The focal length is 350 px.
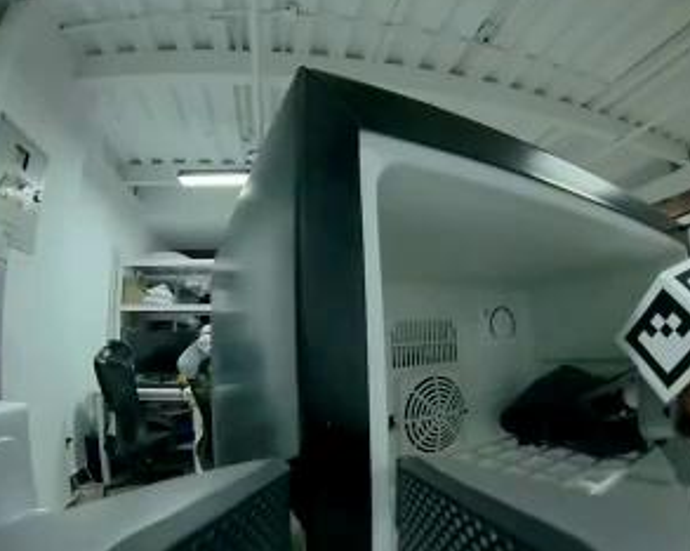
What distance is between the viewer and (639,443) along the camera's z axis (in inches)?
9.95

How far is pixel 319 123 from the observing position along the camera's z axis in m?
0.110

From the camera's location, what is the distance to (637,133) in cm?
253.9

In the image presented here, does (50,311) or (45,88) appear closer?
(45,88)

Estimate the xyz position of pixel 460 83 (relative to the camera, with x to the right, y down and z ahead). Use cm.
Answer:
(82.5, -137.8, 230.7)

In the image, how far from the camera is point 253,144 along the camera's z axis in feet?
10.472

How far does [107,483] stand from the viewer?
2.183 m

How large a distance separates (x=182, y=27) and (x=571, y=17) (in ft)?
7.698

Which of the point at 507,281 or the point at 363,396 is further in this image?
the point at 507,281

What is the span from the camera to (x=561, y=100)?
248.4cm

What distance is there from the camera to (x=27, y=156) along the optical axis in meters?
1.467

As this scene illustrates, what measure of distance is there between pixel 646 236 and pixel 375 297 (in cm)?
25.4

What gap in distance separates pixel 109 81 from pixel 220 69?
2.465 feet

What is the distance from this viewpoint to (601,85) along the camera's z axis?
2229mm

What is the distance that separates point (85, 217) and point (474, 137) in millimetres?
3129

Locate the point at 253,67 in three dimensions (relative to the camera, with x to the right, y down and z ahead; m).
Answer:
(-0.522, -1.196, 1.834)

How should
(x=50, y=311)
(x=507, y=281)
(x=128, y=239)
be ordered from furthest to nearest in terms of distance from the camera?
(x=128, y=239), (x=50, y=311), (x=507, y=281)

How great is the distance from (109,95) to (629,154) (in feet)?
15.538

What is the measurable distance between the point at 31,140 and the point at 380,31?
2.102 metres

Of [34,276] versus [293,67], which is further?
[293,67]

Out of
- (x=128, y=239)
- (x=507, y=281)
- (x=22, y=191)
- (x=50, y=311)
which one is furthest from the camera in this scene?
(x=128, y=239)

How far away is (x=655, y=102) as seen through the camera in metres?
2.271

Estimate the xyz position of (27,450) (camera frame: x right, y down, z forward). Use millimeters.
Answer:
(-521, 287, 428)
